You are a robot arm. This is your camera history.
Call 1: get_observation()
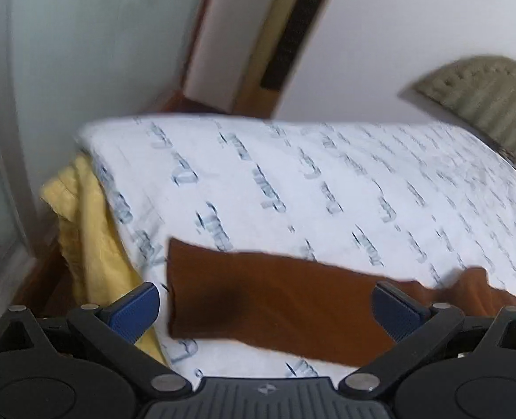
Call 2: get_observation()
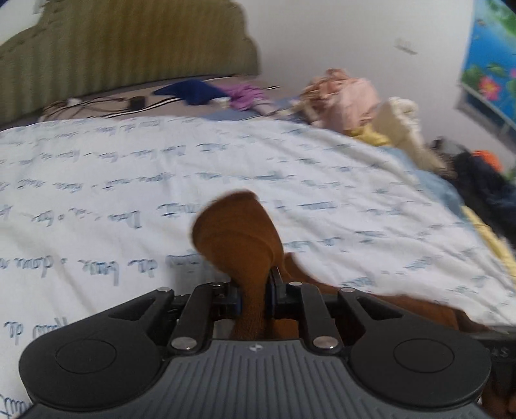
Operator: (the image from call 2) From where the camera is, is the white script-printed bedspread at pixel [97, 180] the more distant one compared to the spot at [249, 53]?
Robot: No
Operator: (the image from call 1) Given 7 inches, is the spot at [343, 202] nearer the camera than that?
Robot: No
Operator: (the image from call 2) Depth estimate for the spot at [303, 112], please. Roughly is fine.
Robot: That's 36 inches.
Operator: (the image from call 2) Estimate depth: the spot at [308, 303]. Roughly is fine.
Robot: About 3 inches from the camera.
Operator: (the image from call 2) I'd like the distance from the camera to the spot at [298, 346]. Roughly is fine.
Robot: About 2 inches.
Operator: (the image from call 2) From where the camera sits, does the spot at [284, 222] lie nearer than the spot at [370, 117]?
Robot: Yes
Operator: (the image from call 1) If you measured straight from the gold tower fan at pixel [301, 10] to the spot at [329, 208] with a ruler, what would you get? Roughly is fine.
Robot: I'd say 24 inches.
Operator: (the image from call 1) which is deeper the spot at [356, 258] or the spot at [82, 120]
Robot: The spot at [82, 120] is more distant.
